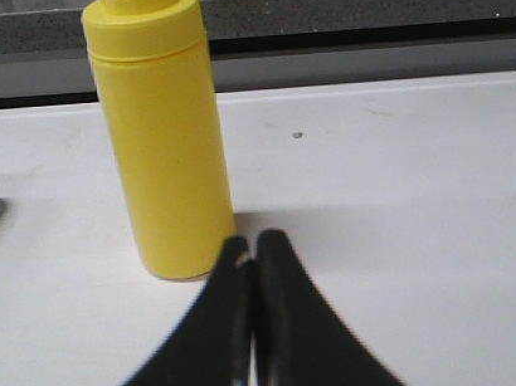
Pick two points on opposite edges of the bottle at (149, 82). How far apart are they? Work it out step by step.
True span ≈ 6.0 cm
Edges: (99, 94), (210, 69)
Span in pixels = sqrt((210 - 99)^2 + (94 - 69)^2) = 114 px
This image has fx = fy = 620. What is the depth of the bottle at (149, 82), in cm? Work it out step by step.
Depth = focal length * true span / span in pixels = 620 * 6.0 / 114 = 32.6 cm
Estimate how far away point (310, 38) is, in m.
0.592
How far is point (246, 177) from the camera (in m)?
0.467
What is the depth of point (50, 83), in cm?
60.8
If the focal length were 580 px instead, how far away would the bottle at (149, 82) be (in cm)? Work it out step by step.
Depth = focal length * true span / span in pixels = 580 * 6.0 / 114 = 30.5 cm
